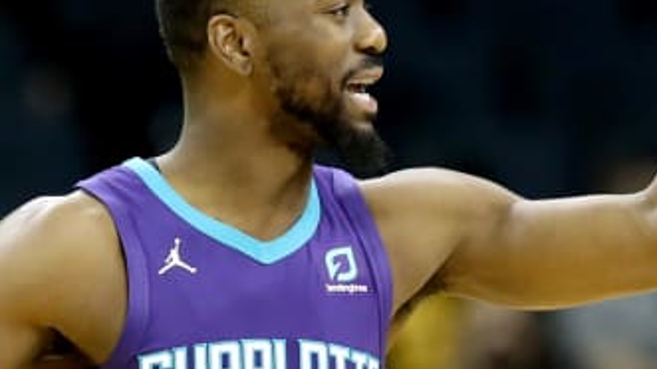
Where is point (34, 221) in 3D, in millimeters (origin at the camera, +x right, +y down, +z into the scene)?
(-411, 51, 7963)

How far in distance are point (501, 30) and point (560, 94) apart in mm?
556

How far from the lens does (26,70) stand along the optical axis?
75.6 ft

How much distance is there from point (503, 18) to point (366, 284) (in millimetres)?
17001

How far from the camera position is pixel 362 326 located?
8194mm

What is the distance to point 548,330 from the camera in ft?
65.1

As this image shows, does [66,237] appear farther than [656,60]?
No

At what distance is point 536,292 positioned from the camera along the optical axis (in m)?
8.52

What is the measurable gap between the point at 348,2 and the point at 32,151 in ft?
45.5

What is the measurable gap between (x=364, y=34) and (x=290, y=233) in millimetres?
320

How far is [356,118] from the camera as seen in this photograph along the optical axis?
815 centimetres

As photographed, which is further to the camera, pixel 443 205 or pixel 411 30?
pixel 411 30

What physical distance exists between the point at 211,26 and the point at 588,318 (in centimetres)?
1332

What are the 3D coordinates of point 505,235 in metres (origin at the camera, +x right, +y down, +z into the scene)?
(0.26, 0.08, 8.50)

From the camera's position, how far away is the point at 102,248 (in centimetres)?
797

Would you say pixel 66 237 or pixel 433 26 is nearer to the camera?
pixel 66 237

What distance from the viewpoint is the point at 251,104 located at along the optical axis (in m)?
8.29

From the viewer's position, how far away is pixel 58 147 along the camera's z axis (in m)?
22.0

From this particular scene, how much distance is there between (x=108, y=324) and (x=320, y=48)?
0.53 m

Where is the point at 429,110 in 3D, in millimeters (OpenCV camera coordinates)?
(415, -305, 23317)

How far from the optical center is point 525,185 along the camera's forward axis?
74.1ft
